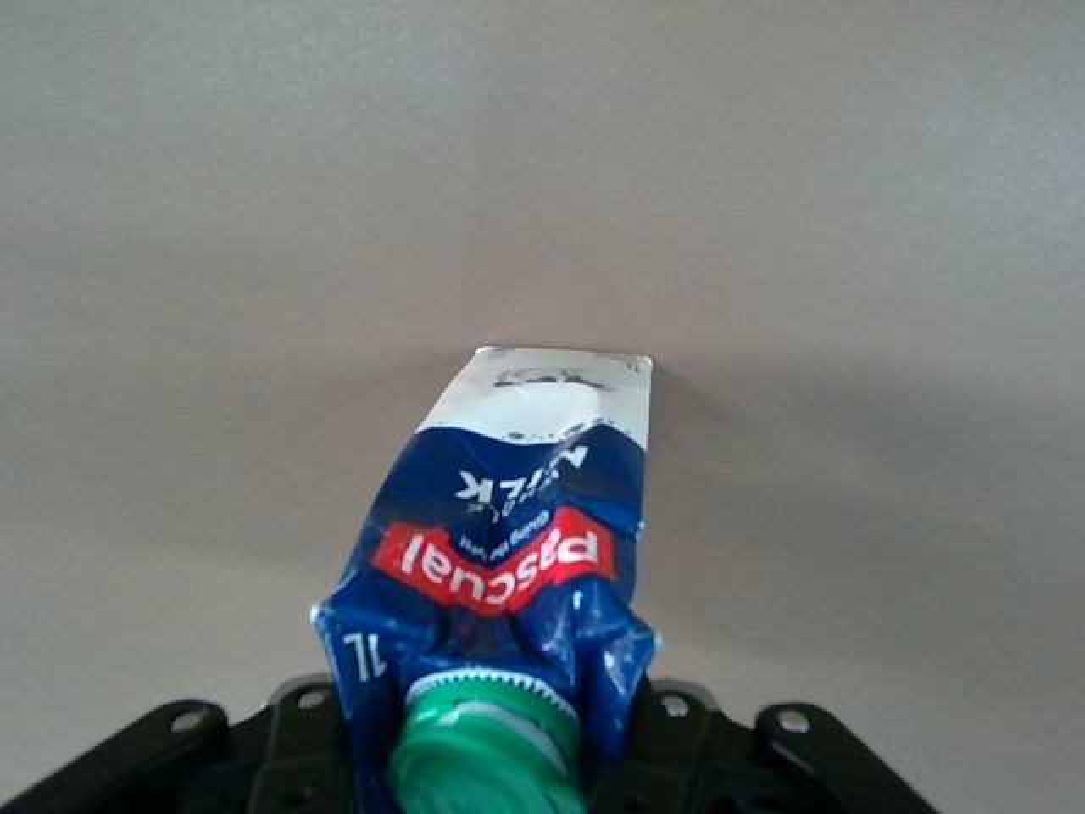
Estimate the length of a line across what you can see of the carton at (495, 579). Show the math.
Real size ≈ 5.1 cm
Edge pixels: (339, 579), (634, 579)
Size in pixels = 634 − 339 = 295 px
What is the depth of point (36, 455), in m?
0.304
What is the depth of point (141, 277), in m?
0.274
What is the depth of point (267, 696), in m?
0.336
